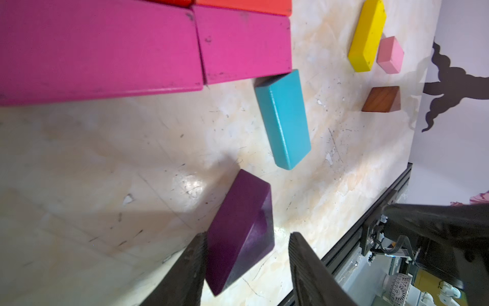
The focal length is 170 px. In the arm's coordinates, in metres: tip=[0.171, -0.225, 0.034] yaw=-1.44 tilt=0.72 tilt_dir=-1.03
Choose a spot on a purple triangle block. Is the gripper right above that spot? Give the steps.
Purple triangle block: pixel (238, 228)
Where the gripper would land: (245, 243)
Offset right in the picture ≈ -0.002 m
Offset up in the picture ≈ 0.007 m
Picture right, in the arm's axes = (cos(yaw), sin(yaw)) = (cos(-1.44), sin(-1.44)) = (0.130, -0.991)
Picture up, in the arm's axes = (-sin(yaw), cos(yaw)) = (0.991, 0.130)
Move = offset right × picture right + offset up × picture up = -0.002 × (0.130, -0.991) + 0.007 × (0.991, 0.130) = (0.007, 0.003) m
New position = tip + move = (0.171, -0.225) + (0.007, 0.003) = (0.178, -0.222) m
Length of the move = √(0.007² + 0.003²) = 0.008 m
Lined up (within 0.02 m)? 0.008 < 0.02, so yes
